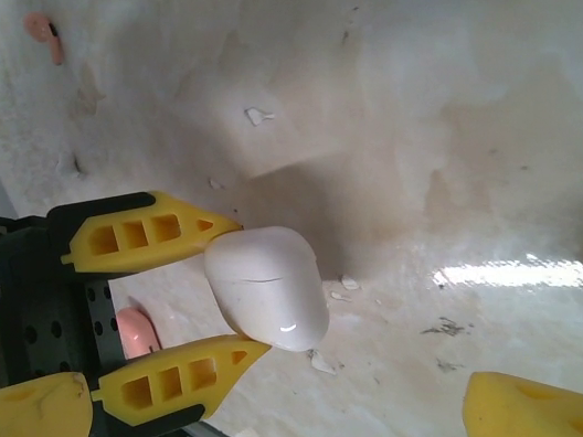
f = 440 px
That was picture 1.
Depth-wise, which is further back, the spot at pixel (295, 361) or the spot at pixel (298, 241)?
the spot at pixel (295, 361)
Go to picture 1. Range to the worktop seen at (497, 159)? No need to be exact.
108 millimeters
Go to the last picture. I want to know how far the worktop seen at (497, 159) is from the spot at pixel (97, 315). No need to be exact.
173 millimeters
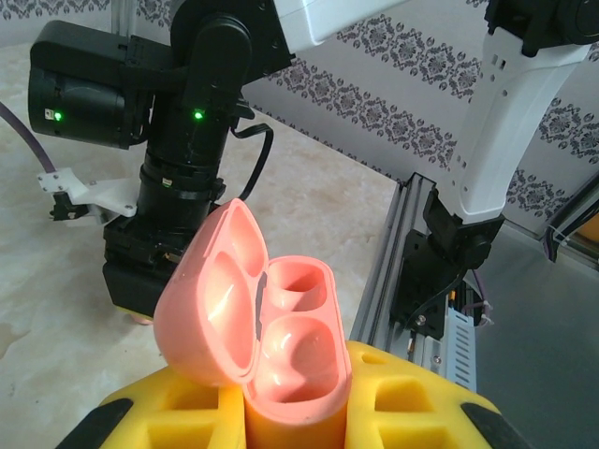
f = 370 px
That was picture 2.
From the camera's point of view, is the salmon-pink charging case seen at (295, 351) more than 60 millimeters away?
yes
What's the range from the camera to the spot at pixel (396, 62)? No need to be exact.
679 millimeters
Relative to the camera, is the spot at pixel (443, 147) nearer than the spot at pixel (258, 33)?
no
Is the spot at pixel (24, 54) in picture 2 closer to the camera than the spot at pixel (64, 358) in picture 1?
no
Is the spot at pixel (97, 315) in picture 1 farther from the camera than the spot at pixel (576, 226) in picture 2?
no
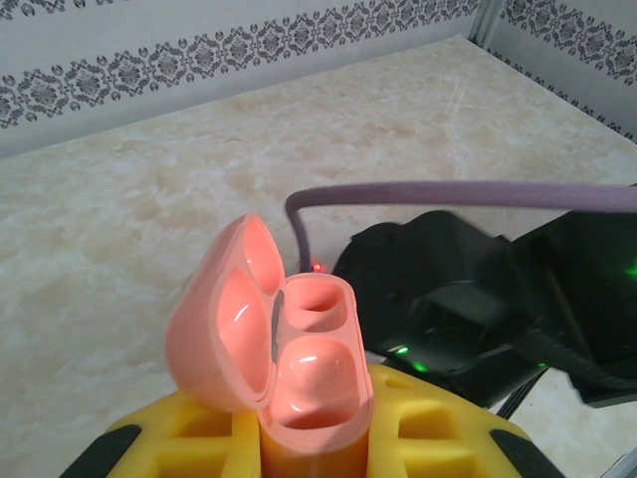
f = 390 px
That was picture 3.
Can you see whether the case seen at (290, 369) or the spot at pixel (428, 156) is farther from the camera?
the spot at pixel (428, 156)
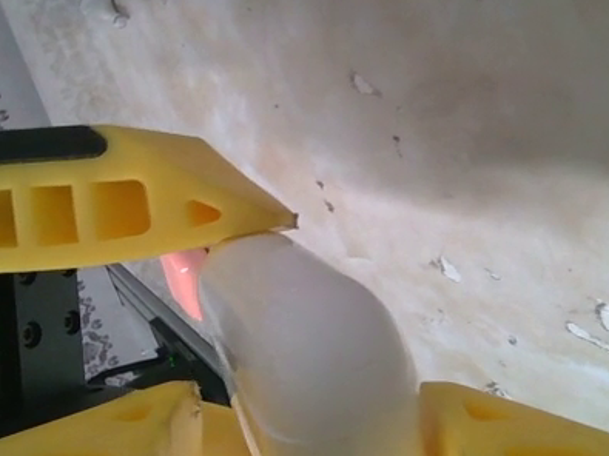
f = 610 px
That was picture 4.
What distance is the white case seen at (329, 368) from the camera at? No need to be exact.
76 millimeters
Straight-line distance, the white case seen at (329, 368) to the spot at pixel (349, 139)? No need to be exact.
109 millimeters
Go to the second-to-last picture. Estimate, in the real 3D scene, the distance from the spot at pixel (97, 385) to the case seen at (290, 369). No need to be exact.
383 millimeters
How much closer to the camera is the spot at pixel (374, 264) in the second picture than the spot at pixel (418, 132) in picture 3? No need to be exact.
114 millimeters
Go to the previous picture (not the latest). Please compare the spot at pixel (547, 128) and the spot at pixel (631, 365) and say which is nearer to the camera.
the spot at pixel (631, 365)
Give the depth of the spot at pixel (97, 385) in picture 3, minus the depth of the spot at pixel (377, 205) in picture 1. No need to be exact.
238 millimeters
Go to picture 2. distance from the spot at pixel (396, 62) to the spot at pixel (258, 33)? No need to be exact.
547 millimeters
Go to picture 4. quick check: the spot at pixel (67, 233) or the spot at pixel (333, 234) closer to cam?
the spot at pixel (67, 233)
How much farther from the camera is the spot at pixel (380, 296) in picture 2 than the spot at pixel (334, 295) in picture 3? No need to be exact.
382 millimeters
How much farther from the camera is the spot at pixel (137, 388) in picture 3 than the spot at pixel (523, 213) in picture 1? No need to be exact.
270 millimeters
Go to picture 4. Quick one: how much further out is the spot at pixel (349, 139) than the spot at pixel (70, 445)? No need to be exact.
103 millimeters
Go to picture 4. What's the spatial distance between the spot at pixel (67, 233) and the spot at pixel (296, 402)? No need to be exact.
58 millimeters
